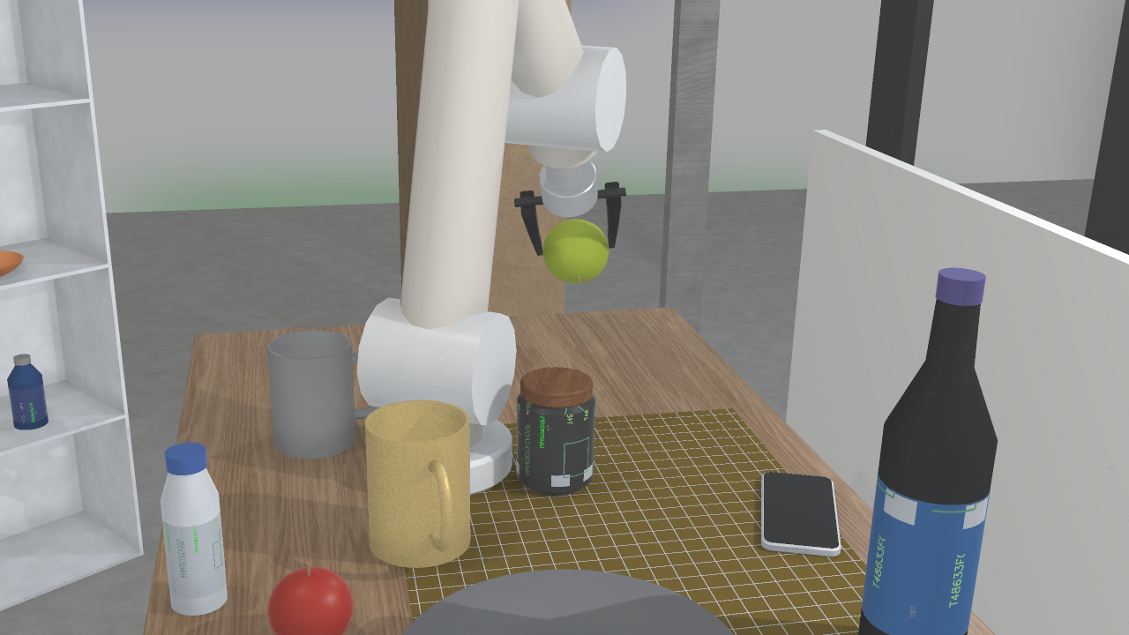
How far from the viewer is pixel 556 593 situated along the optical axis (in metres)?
0.93

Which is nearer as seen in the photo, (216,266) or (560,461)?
(560,461)

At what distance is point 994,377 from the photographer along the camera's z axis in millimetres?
1228

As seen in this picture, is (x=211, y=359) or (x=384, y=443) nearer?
(x=384, y=443)

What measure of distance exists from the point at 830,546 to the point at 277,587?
0.47m

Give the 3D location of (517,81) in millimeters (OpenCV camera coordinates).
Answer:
(-48, -240, 1192)

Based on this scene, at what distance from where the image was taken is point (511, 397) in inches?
52.29

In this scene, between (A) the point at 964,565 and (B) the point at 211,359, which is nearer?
(A) the point at 964,565

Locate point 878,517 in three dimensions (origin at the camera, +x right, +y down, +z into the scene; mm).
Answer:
(222, 141, 831)

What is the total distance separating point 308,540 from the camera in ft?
3.35

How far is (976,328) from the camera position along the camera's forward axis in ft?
2.56

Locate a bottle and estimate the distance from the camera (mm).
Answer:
[192, 532], 888 mm

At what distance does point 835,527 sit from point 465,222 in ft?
1.42

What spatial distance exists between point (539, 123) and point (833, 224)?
1.749 feet

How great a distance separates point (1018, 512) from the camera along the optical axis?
1200 millimetres

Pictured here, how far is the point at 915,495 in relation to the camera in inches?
31.37

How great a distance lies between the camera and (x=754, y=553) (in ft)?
3.33

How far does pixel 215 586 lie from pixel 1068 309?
800mm
